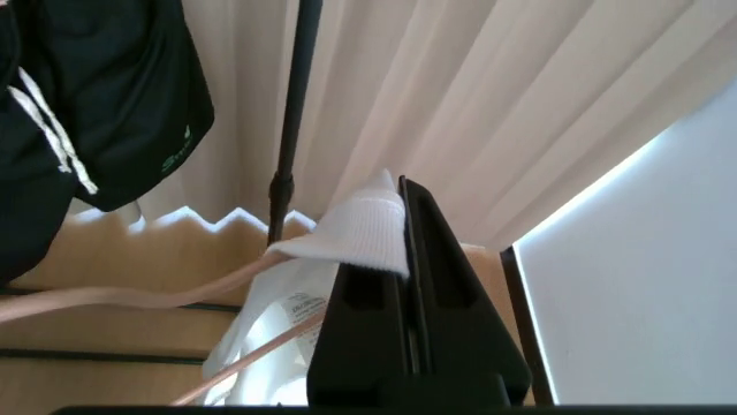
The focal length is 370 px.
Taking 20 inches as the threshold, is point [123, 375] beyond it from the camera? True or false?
True.
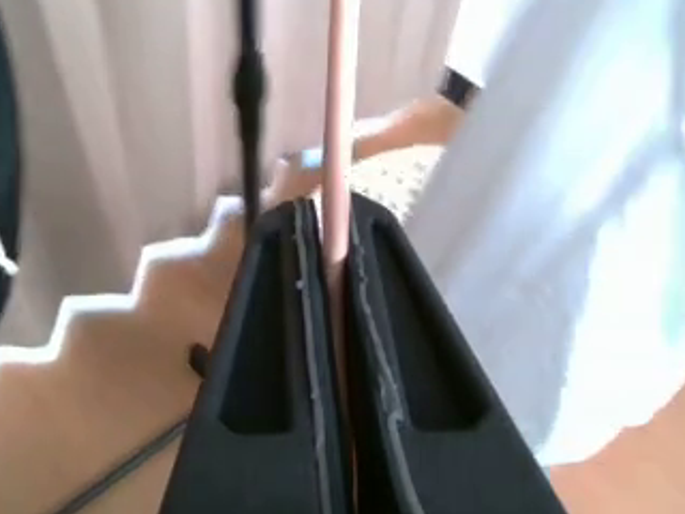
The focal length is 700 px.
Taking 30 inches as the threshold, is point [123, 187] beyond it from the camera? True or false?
True.
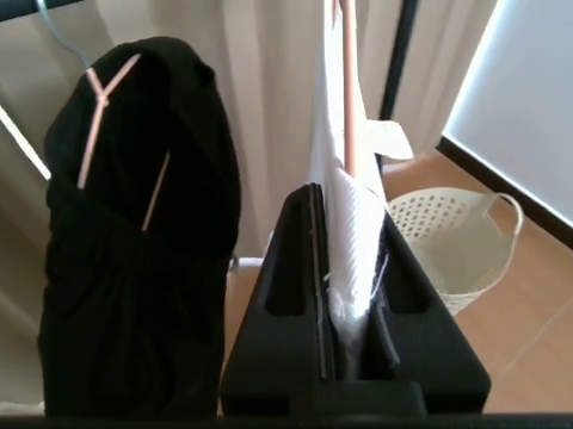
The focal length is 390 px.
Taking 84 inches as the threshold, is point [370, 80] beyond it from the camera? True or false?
False.
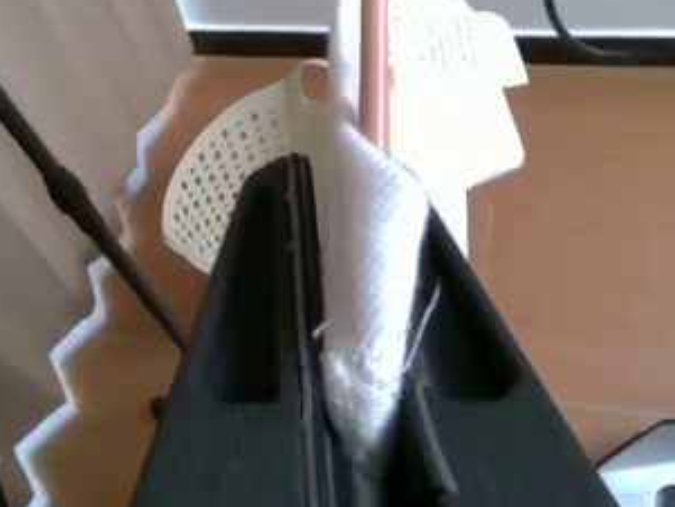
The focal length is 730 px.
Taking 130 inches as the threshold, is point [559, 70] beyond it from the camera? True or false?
False.
